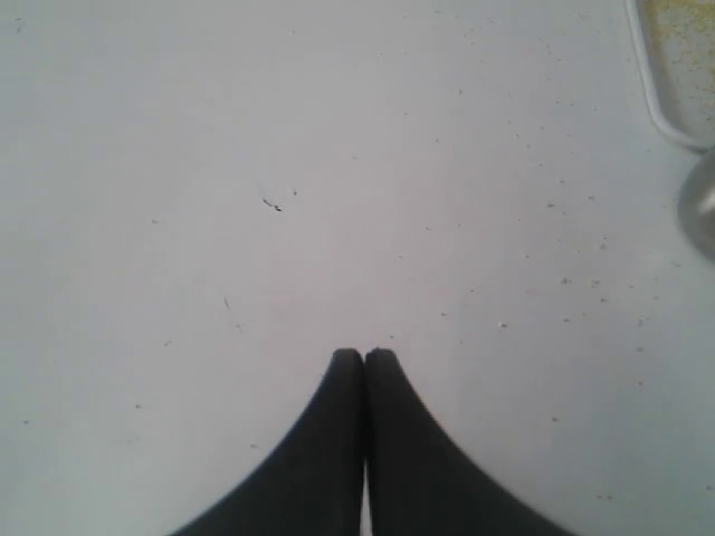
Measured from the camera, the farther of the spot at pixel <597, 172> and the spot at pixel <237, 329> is the spot at pixel <597, 172>.
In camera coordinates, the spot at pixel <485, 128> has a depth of 381 mm.
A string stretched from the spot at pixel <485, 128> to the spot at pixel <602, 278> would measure 129 mm.
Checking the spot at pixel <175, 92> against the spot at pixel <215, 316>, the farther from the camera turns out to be the spot at pixel <175, 92>.
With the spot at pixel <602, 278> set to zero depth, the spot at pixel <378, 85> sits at 84 mm.
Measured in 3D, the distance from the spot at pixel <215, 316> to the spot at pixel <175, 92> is 182 mm.
